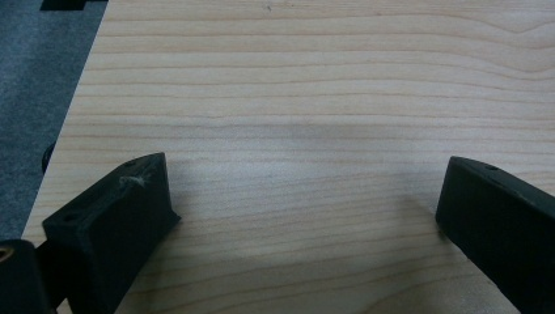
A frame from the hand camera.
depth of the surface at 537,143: 0.111 m
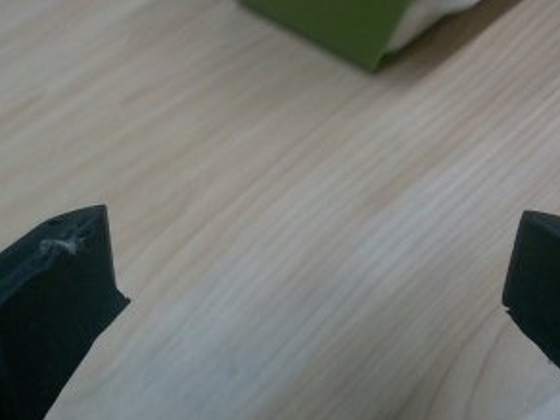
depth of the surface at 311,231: 0.169 m
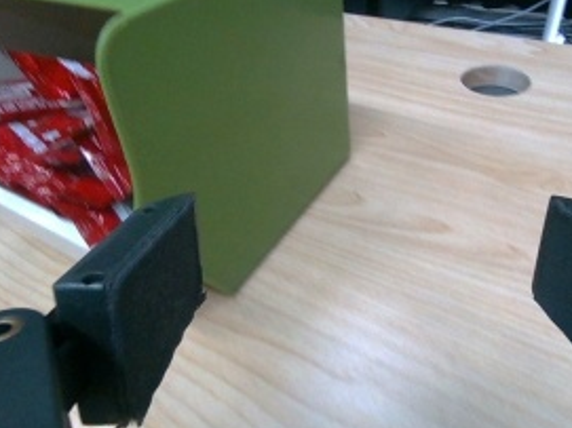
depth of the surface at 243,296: 0.215 m
